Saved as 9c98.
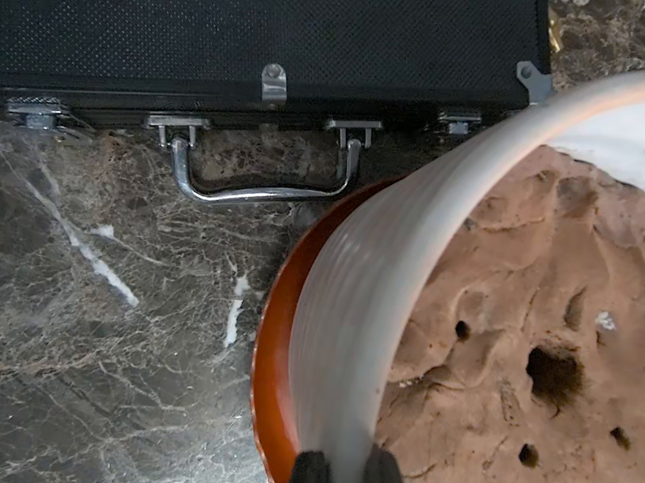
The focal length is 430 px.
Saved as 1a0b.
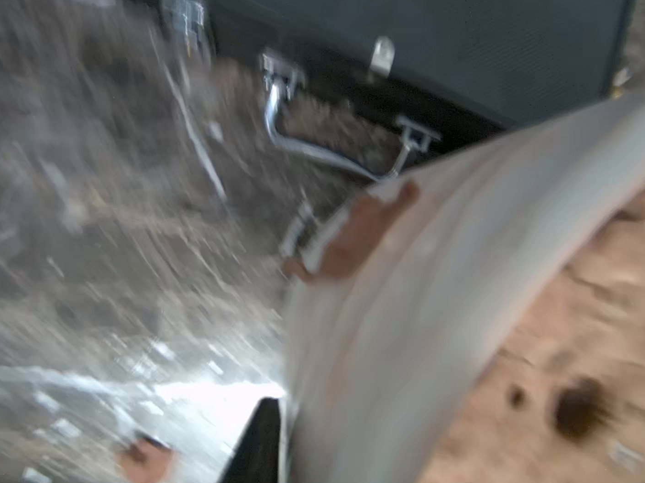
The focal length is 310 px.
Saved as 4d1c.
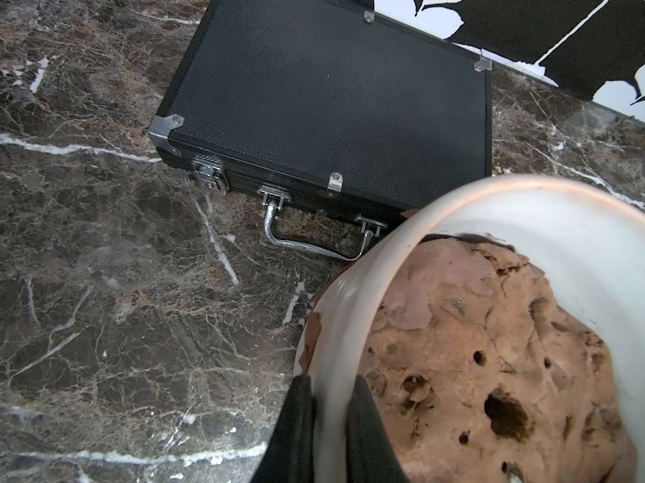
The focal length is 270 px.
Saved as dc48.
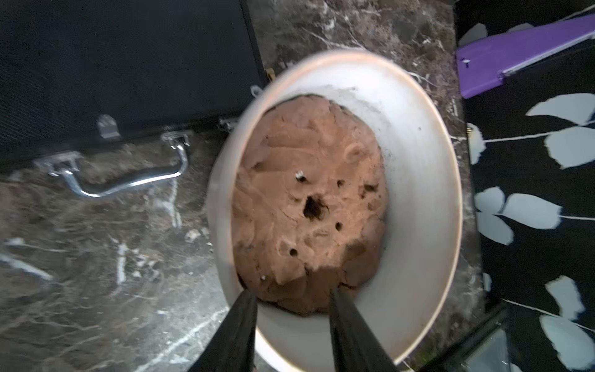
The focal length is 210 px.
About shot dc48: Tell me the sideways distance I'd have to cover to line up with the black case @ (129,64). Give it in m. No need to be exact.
Left 0.14 m
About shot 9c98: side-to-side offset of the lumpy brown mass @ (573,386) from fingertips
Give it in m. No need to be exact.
Right 0.07 m
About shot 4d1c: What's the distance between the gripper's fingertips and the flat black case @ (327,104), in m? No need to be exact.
~0.22 m
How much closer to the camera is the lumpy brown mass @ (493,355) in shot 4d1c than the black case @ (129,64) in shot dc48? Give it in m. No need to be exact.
0.05 m
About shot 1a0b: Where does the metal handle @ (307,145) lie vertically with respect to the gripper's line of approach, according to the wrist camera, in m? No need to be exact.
Up 0.04 m
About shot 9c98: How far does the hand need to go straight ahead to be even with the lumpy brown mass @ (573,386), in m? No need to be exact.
~0.04 m
